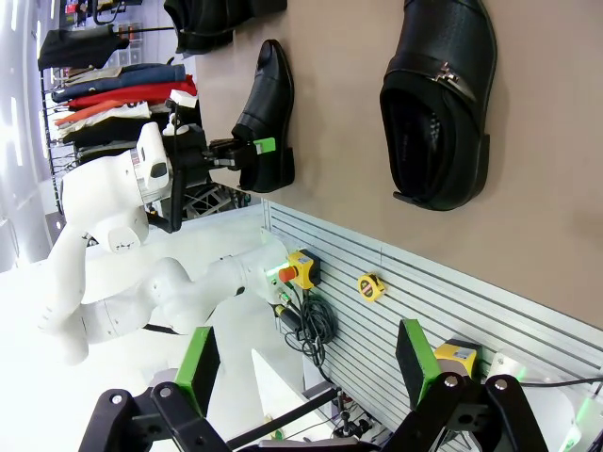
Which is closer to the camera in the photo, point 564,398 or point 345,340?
point 564,398

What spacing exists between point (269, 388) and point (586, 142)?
123.0 cm

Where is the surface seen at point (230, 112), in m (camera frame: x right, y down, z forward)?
(-0.177, -0.298, 0.799)

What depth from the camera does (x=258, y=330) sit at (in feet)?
6.050

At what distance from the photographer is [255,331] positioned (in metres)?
1.832

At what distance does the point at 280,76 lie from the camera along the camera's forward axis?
1.743ft

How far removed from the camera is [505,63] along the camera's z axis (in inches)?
10.12

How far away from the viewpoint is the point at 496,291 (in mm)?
474

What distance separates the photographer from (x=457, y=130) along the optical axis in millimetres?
258

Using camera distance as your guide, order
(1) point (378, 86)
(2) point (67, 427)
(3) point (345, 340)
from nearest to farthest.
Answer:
1. (1) point (378, 86)
2. (3) point (345, 340)
3. (2) point (67, 427)

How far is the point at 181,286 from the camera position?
33.03 inches

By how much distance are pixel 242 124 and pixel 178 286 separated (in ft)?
1.561

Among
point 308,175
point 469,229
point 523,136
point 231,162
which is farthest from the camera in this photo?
point 308,175

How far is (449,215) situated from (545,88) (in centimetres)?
18.2

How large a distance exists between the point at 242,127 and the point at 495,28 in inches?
16.68

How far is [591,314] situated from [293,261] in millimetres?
723

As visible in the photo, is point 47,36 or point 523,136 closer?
point 523,136

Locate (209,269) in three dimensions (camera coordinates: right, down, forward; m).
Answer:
(-0.259, 0.105, 0.930)

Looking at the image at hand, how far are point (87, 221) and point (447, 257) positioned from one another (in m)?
0.499

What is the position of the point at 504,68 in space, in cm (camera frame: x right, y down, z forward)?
(19.4, -15.7, 26.0)

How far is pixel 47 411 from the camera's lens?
113.2 centimetres

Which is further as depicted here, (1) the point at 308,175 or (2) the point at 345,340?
(2) the point at 345,340

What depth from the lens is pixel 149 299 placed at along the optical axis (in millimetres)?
799
